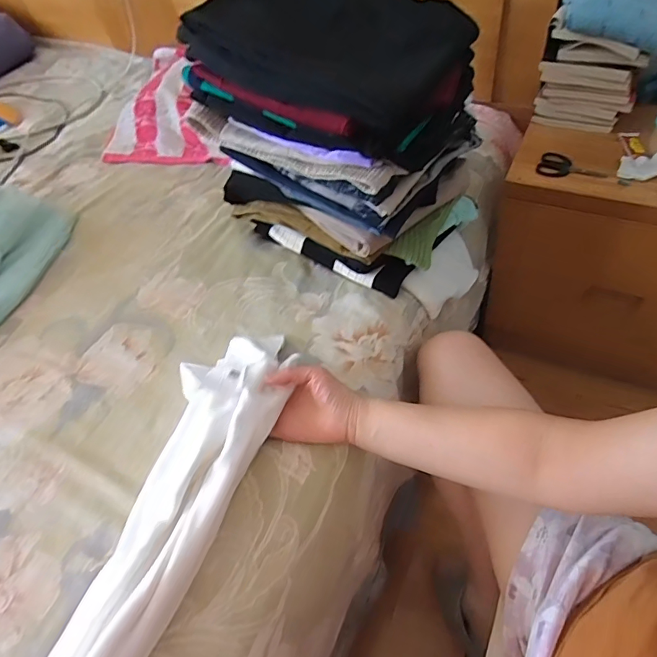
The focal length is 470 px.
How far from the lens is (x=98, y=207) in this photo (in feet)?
3.074

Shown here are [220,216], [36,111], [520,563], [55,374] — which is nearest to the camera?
[520,563]

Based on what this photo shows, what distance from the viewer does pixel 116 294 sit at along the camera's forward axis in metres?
0.769

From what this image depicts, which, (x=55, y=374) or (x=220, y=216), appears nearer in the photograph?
(x=55, y=374)

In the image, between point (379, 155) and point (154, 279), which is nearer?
point (379, 155)

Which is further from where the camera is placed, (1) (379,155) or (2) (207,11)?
(2) (207,11)

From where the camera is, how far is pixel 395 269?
0.689 metres

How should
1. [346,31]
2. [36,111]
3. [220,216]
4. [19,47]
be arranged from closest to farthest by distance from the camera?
1. [346,31]
2. [220,216]
3. [36,111]
4. [19,47]

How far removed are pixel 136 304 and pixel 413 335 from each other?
1.372 ft

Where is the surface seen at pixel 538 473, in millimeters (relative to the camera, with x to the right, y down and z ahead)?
(189, 131, 391)

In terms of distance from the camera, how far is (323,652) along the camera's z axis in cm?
55.9

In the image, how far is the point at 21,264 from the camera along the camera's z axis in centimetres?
80.3

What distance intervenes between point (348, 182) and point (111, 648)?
1.694ft

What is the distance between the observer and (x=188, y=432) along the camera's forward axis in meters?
0.525

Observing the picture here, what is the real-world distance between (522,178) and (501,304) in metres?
0.291

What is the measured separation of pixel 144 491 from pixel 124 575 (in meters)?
0.084

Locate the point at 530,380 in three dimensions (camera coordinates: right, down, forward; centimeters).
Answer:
(49.4, 12.7, 106.9)

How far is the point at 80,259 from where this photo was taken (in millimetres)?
841

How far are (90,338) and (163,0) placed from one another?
888 mm

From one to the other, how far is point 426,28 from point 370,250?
27.9 centimetres

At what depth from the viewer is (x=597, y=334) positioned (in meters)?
0.912

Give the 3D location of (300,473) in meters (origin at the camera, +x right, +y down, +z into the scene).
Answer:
(-0.029, 0.166, 0.533)

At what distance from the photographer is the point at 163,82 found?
109.1 centimetres
